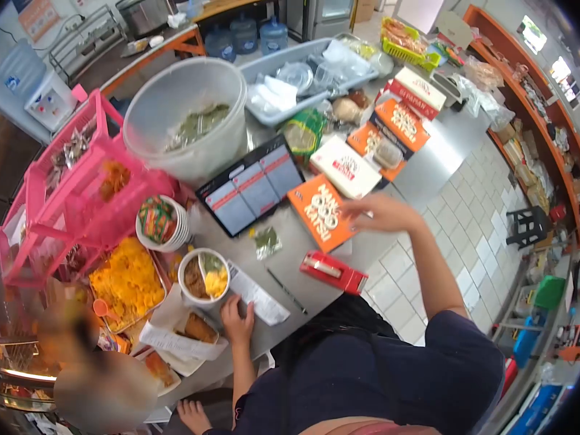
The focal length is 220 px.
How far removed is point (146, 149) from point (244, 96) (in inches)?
12.30

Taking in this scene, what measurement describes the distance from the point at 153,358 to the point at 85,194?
499 millimetres

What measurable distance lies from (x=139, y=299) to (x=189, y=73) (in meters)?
0.625

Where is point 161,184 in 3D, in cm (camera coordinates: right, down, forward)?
(-35.1, -9.0, 53.6)

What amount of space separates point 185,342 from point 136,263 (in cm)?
26.2

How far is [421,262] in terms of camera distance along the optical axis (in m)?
0.340

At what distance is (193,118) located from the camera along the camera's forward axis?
57.2cm

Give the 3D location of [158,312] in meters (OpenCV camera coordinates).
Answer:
(-0.282, 0.209, 0.391)

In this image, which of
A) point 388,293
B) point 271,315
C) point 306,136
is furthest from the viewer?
point 388,293

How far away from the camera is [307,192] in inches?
21.71

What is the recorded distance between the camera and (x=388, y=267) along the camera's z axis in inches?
55.34

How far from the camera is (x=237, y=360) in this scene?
448 mm

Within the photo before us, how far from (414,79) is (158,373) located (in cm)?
120.3

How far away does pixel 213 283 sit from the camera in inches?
19.05

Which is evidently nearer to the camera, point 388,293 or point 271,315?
point 271,315

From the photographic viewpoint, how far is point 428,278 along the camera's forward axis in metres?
0.336

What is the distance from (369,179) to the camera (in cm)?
56.5

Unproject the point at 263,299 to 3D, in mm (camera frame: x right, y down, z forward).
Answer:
(-66, 210, 540)

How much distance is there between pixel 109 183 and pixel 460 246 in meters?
2.124

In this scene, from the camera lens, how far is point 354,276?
1.689ft

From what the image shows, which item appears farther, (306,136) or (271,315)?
(306,136)

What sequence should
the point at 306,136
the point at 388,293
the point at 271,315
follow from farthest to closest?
the point at 388,293
the point at 306,136
the point at 271,315
